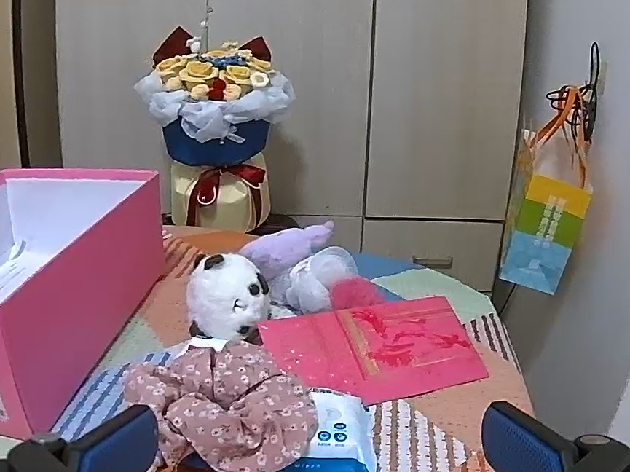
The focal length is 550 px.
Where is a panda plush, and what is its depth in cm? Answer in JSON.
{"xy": [227, 293], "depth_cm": 42.5}
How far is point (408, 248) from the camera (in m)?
1.304
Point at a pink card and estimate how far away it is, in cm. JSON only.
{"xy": [393, 349], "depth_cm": 43.6}
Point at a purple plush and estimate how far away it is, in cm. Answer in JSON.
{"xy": [280, 250], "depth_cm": 49.9}
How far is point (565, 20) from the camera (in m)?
0.928
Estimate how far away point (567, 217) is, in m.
0.788
